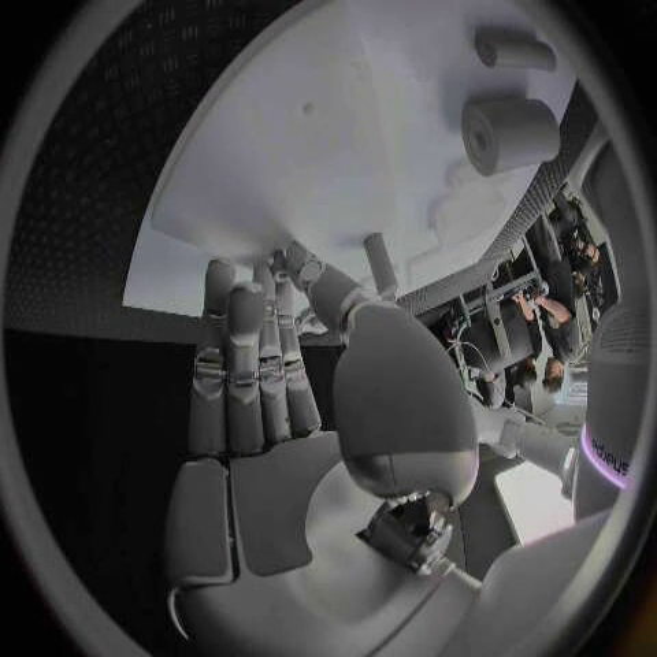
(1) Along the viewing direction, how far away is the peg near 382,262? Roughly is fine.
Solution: 12 cm
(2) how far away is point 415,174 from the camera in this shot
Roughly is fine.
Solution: 9 cm
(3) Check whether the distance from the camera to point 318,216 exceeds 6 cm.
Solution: yes
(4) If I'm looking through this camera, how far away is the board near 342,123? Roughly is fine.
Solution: 6 cm
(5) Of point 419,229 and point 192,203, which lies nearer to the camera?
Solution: point 192,203
